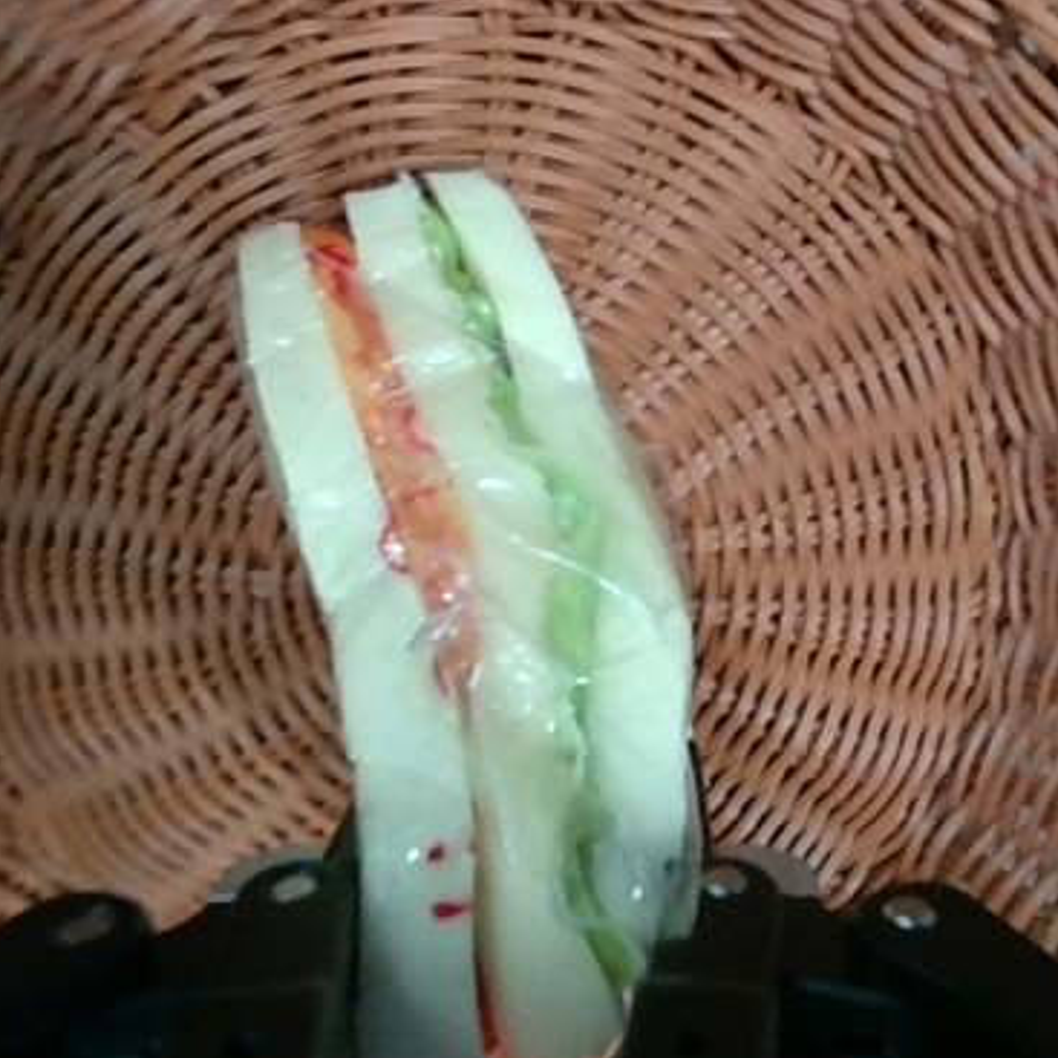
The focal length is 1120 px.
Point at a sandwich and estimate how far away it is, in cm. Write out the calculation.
Position in the image: (474, 517)
Endpoints: (336, 655), (680, 598)
Span in pixels = √((680 − 336)² + (655 − 598)²) = 349 px
Real span ≈ 4.5 cm
Depth = focal length × real span / span in pixels = 1120 × 4.5 / 349 = 14.4 cm
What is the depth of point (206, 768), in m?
0.226
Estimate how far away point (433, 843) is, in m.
0.130
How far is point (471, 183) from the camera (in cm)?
19.8
